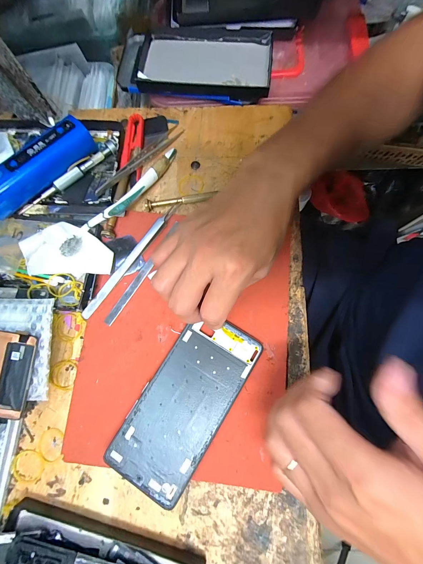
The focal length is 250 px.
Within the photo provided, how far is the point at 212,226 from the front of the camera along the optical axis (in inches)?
7.65

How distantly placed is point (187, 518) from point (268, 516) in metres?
0.071

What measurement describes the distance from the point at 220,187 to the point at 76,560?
1.182 feet

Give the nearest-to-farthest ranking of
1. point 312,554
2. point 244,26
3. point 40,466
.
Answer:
point 312,554
point 40,466
point 244,26

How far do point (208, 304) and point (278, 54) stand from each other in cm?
38.1

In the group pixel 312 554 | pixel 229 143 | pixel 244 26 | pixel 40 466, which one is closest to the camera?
pixel 312 554

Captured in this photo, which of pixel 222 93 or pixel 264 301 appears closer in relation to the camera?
pixel 264 301

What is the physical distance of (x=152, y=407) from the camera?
230 millimetres

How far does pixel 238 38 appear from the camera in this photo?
0.338m

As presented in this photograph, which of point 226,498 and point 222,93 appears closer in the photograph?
point 226,498

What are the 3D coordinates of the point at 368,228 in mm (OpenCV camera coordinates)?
(271, -92, 439)

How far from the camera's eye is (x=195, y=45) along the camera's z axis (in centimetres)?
35.0

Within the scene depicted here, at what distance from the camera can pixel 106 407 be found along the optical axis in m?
0.238

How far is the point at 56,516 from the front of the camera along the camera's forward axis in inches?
8.56

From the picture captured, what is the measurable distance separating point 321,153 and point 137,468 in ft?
1.019

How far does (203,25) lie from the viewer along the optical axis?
1.106ft

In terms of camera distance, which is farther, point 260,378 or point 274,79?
point 274,79

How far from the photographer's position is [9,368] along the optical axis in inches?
8.48

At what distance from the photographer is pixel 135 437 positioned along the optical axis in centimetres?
22.5

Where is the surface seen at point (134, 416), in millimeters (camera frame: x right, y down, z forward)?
(-70, 122, 230)

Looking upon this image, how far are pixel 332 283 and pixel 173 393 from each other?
0.280m

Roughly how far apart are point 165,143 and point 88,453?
1.083 ft

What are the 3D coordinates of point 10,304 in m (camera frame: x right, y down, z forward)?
(-0.177, 0.020, 0.222)
